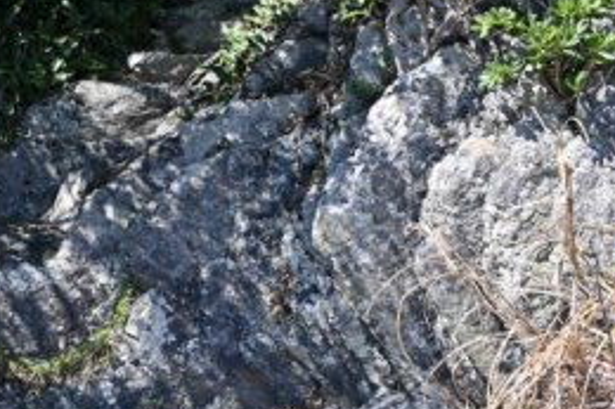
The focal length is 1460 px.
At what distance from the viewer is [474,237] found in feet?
17.4

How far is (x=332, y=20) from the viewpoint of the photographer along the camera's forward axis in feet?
20.2

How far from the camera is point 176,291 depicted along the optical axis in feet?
18.4

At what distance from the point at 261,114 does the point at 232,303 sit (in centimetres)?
82

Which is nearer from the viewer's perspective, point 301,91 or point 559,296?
point 559,296

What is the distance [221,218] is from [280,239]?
0.80 ft

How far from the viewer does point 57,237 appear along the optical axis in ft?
19.2

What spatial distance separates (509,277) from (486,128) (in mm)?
583

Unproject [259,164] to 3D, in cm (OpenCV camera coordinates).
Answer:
(-19, -16, 582)

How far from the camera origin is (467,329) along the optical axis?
5.25 m

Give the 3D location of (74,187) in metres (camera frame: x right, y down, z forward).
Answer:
(-0.98, -0.07, 6.12)

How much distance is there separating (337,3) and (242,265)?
1.27 meters

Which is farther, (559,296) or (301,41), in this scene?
(301,41)

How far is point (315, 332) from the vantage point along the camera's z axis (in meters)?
5.55

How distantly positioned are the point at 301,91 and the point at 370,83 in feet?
1.23

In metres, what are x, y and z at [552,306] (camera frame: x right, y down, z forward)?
(0.80, 0.33, 4.98)

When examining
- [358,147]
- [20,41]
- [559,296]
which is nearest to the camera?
[559,296]

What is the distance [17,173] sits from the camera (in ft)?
20.4

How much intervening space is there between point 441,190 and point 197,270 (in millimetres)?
990

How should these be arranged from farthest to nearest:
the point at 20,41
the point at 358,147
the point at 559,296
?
1. the point at 20,41
2. the point at 358,147
3. the point at 559,296

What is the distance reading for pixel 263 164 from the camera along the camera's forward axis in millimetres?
5824

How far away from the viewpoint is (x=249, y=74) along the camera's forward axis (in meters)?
6.13
